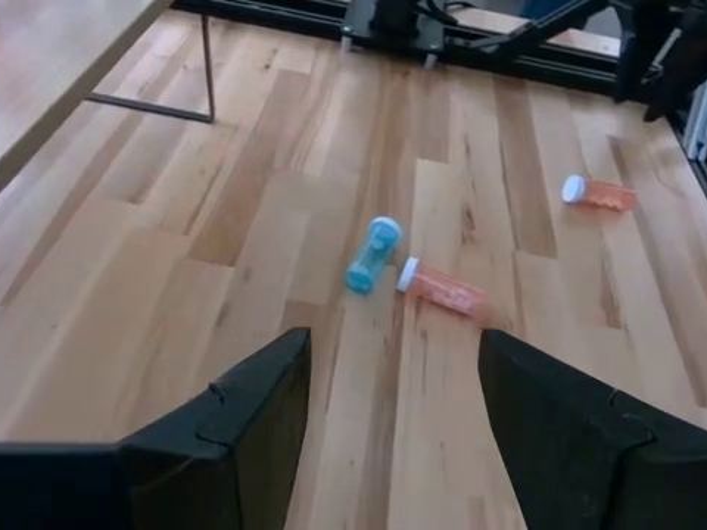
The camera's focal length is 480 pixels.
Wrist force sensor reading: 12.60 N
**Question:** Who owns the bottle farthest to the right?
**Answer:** Can't tell from the photo

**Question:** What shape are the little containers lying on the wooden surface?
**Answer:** Roughly cylindrical

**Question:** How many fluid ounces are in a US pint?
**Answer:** 16 fluid ounces

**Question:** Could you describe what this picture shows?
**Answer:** Three small translucent bottles, one teal and two orange, sit on a wood-plank surface, with black gripper fingers in the foreground and dark equipment at the back.

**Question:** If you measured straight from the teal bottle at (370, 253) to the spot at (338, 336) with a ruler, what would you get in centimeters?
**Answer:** Around 7.2 cm

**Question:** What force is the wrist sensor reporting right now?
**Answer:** The wrist force sensor reads 12.60 N.

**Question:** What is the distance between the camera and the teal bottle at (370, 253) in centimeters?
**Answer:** Around 37.1 cm

